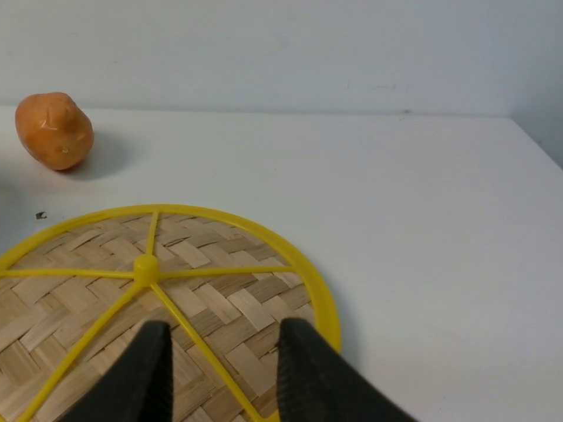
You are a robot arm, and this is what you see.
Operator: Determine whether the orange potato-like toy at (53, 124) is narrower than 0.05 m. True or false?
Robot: False.
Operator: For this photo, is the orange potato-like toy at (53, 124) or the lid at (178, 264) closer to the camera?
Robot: It looks like the lid is nearer.
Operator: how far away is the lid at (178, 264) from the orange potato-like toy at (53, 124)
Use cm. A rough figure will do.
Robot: I get 18 cm.
